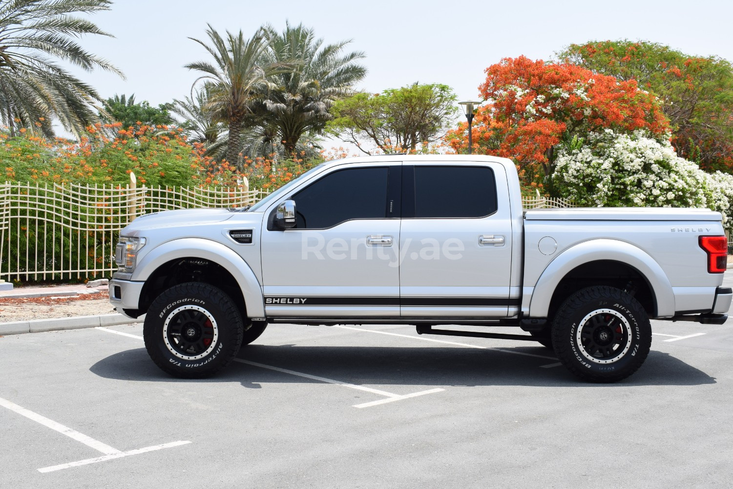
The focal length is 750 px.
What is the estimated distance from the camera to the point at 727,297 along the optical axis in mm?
7091

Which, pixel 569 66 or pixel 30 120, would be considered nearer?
pixel 30 120

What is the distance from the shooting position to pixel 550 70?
26649 millimetres

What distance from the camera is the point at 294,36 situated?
126ft

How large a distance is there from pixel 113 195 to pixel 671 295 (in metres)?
11.4

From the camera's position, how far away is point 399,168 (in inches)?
293

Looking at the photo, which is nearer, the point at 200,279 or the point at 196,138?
the point at 200,279

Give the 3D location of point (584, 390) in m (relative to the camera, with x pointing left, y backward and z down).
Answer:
(-2.02, -6.92, 1.35)

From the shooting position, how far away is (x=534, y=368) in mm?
7935

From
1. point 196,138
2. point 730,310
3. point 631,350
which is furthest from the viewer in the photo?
point 196,138

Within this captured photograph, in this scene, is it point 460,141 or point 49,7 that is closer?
point 49,7

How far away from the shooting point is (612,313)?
704 centimetres

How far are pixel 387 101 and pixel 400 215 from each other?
112ft

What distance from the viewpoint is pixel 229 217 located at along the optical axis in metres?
7.43

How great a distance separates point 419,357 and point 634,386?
8.00ft

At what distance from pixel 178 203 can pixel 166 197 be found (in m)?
0.73

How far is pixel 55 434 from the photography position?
5.53 m

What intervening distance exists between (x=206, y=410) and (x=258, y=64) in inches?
1135

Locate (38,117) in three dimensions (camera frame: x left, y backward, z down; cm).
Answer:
(927, -2147, -359)

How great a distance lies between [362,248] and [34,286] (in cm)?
971

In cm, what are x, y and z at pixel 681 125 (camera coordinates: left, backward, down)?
(-1487, -3513, -560)

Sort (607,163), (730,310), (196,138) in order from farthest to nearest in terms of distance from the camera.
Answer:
(196,138), (607,163), (730,310)

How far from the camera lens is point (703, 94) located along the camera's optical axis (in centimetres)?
3399
